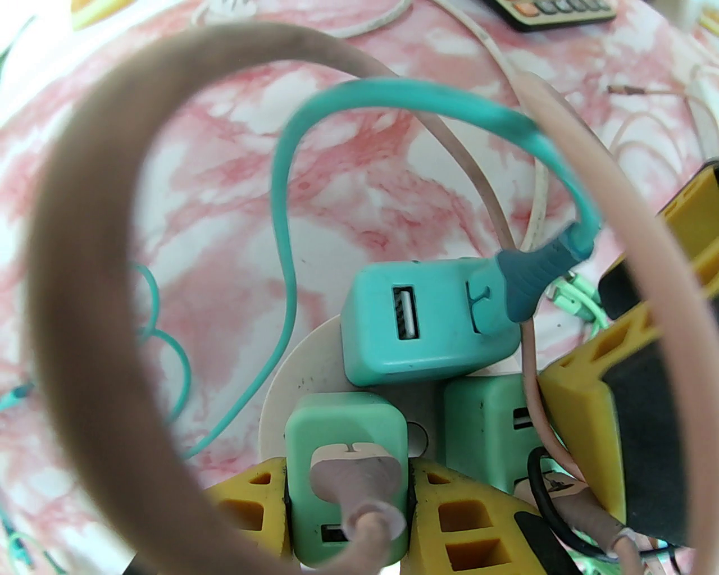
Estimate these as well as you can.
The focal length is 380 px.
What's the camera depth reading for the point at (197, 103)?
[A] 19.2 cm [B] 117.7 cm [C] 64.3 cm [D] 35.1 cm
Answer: A
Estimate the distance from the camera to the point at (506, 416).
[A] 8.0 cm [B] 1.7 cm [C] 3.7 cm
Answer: A
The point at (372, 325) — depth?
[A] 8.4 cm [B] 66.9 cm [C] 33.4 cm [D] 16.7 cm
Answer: A
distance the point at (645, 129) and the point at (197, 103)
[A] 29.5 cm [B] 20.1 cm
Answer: A
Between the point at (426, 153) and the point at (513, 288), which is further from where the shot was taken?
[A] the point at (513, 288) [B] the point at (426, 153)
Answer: B
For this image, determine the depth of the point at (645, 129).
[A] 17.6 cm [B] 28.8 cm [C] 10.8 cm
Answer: A
